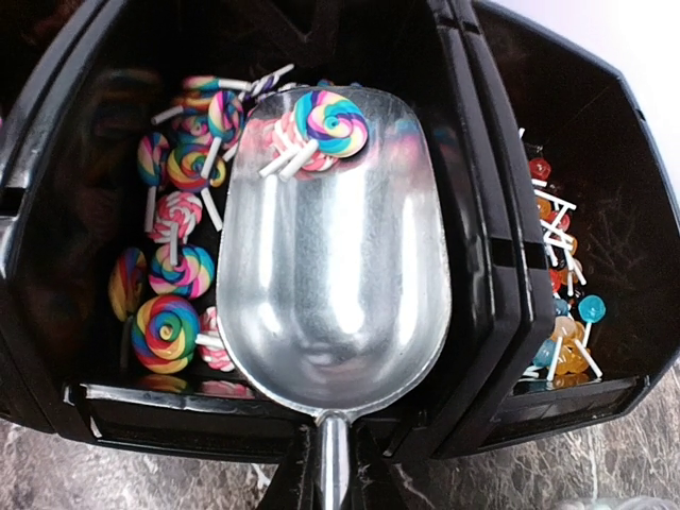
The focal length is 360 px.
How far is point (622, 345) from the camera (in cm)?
14.0
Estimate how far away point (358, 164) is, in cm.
11.3
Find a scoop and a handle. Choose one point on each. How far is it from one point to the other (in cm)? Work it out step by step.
Scoop: pixel (334, 282), depth ≈ 10.0 cm
Handle: pixel (334, 424), depth ≈ 7.5 cm
Difference in the image plane ≈ 3.0 cm
Depth difference = 10.0 - 7.5 = 2.5 cm
Total distance = √(difference in the image plane² + depth difference²) = √(3.0² + 2.5²) = 3.9 cm
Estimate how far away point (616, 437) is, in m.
0.17
